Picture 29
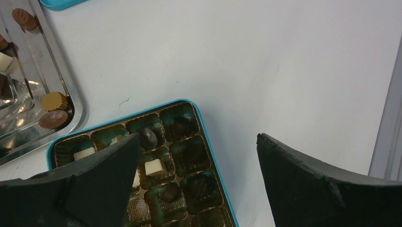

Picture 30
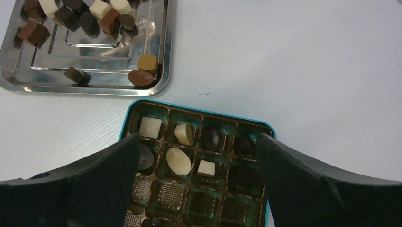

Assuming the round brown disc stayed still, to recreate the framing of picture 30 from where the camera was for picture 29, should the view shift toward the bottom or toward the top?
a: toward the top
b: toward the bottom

b

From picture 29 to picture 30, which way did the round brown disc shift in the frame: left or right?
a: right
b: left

a

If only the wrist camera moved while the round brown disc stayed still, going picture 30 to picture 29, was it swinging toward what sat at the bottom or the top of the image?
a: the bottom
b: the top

b

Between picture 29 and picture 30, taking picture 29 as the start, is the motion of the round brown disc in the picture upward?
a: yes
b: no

a

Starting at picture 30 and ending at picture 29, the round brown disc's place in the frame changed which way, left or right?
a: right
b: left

b

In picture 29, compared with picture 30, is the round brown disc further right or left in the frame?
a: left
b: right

a

